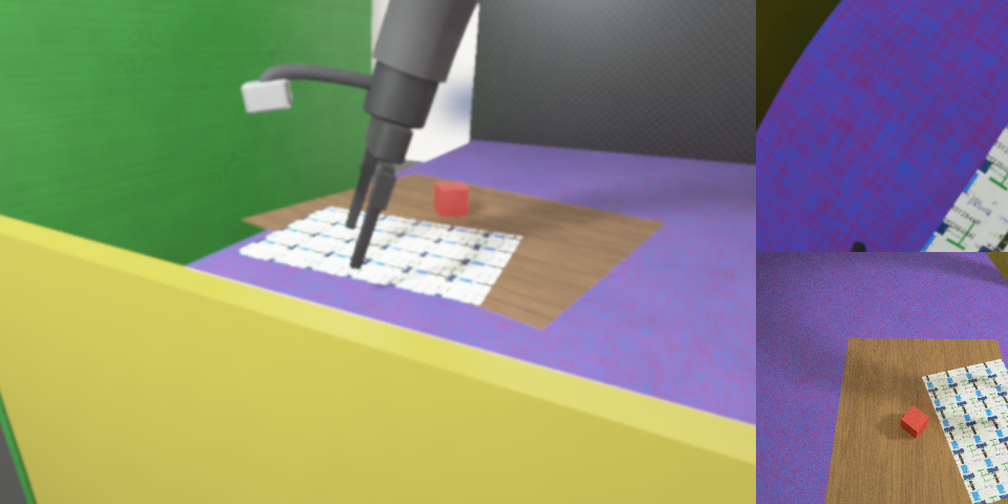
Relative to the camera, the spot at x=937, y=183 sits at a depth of 170 millimetres.
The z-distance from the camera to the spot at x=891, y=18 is 175 millimetres.
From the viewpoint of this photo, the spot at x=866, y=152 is 178 millimetres away.
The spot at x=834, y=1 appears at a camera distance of 341 millimetres.
